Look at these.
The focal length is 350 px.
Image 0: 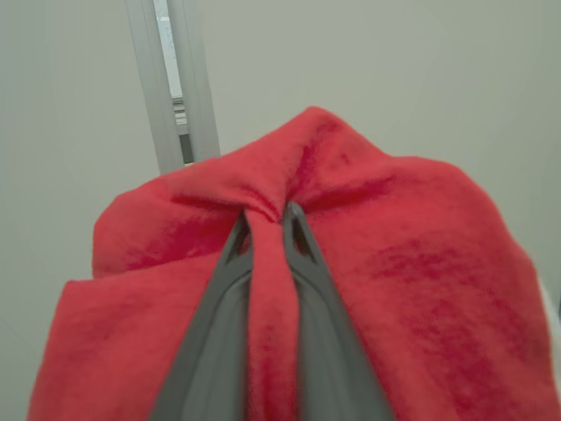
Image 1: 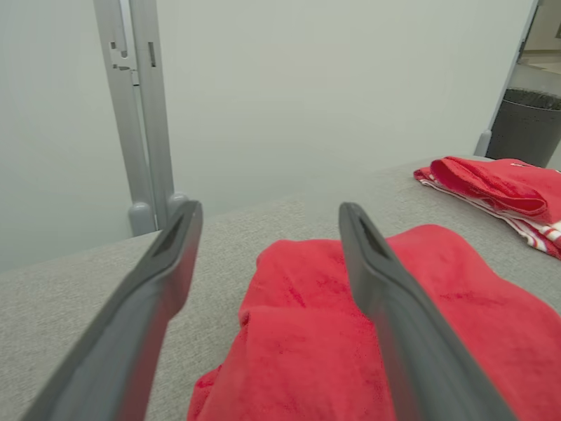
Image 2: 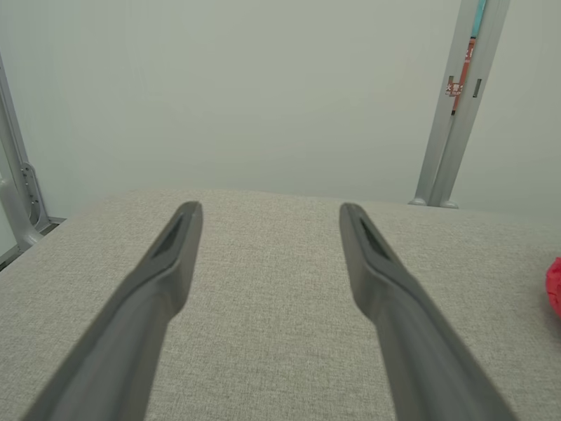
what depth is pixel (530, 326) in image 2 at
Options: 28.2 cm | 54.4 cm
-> 28.2 cm
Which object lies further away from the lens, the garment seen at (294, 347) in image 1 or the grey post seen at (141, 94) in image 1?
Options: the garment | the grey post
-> the grey post
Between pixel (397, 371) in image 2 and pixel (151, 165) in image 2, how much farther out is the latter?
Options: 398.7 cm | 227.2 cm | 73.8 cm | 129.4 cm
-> 73.8 cm
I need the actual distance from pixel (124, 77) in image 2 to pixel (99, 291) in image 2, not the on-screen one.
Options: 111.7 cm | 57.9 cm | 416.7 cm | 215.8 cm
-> 57.9 cm
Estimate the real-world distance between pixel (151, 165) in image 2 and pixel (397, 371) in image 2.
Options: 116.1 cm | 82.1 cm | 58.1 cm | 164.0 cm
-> 82.1 cm
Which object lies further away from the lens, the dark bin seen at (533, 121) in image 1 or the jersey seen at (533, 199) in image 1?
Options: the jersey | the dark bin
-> the dark bin
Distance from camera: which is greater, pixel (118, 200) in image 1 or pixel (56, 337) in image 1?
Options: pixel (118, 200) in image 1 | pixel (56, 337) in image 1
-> pixel (118, 200) in image 1
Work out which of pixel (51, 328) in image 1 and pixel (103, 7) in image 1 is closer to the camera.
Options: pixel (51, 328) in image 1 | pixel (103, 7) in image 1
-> pixel (51, 328) in image 1
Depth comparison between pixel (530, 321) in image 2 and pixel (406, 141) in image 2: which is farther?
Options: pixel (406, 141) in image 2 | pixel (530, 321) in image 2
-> pixel (406, 141) in image 2
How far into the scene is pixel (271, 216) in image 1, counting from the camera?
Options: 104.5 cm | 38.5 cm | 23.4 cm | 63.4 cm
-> 38.5 cm
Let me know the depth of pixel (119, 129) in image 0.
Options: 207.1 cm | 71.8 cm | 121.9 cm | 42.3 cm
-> 42.3 cm
